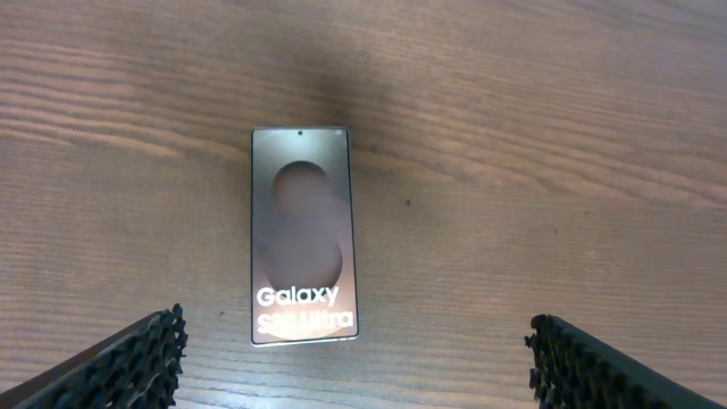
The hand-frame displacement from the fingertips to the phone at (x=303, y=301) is 4.4 cm left, 10.7 cm down and 13.7 cm forward.
